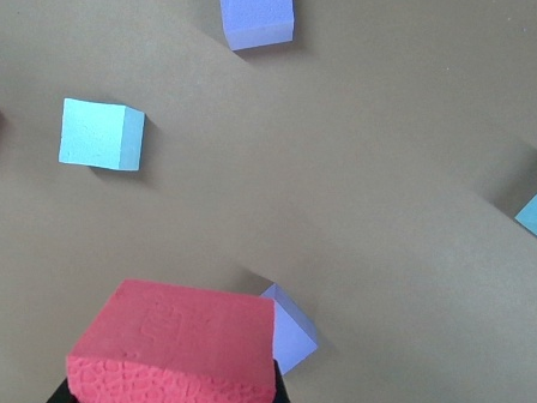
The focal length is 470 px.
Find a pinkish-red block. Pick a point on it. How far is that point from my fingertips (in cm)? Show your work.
Where the fingertips would meet: at (175, 399), depth ≈ 16.4 cm
Pinkish-red block: at (173, 380), depth ≈ 13.1 cm
Forward = object depth − fingertip depth = 13.1 − 16.4 = -3.3 cm
Right of the fingertips ≈ 0.1 cm
Down from the fingertips ≈ -1.8 cm
Total distance = √(forward² + right² + down²) = √((-3.3)² + 0.1² + (-1.8)²) = 3.8 cm
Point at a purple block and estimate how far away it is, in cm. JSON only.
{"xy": [295, 335], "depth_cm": 42.0}
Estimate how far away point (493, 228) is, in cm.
43.8
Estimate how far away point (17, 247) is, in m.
0.518
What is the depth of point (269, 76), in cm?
45.4
